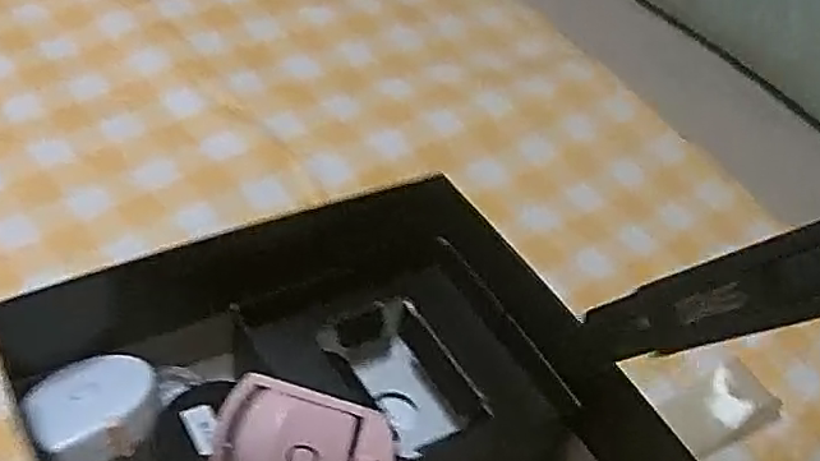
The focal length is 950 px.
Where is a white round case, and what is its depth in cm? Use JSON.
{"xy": [95, 409], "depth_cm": 32.6}
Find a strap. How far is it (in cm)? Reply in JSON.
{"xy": [299, 453], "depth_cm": 30.0}
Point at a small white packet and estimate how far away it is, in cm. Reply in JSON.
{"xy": [733, 396], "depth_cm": 39.5}
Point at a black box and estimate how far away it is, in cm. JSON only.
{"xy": [222, 252], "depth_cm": 36.2}
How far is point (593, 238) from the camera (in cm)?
47.8
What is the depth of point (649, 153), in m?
0.535
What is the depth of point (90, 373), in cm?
34.7
